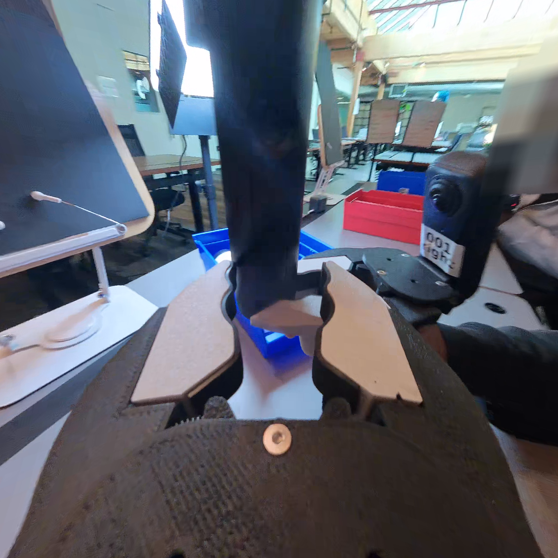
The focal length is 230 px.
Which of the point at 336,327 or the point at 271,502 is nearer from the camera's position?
the point at 271,502

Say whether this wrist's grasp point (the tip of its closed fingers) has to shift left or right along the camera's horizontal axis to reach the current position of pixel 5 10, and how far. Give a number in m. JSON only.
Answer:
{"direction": "left", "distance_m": 0.322}

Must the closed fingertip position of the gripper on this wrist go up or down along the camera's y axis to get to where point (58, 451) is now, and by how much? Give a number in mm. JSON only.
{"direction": "down", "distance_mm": 47}

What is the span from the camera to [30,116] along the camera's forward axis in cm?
28.8

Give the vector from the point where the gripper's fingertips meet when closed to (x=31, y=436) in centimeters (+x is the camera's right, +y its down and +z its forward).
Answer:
(-27.2, 18.3, 11.3)

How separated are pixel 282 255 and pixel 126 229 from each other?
32.1cm

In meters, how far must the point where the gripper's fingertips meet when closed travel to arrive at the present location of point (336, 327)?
0.07

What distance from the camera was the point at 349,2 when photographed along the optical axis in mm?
4900

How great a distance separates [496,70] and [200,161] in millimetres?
6330

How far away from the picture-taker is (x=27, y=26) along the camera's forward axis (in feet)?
0.95

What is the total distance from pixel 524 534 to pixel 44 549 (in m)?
0.08

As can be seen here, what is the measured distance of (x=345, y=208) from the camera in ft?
2.50

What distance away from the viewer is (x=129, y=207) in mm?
368

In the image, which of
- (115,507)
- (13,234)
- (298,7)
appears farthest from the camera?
(13,234)

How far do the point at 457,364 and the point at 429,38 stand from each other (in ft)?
24.55

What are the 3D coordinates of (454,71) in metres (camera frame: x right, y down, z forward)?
(3.645, -4.322, 4.865)

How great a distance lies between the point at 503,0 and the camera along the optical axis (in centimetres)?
419.2

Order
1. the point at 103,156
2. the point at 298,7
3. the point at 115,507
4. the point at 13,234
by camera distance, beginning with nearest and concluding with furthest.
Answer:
the point at 115,507 → the point at 298,7 → the point at 13,234 → the point at 103,156

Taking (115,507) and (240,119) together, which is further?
(240,119)

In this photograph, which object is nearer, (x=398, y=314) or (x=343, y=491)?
(x=343, y=491)

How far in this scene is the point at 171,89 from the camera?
0.41m

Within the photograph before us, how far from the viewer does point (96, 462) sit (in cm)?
4.9

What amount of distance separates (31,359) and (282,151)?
0.46 m

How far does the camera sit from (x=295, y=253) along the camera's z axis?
0.461 ft

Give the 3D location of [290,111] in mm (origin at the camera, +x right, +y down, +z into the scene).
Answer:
(4, -63, 88)

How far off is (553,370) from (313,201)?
0.83 m

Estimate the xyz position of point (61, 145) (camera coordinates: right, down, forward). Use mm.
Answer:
(-286, -176, 308)
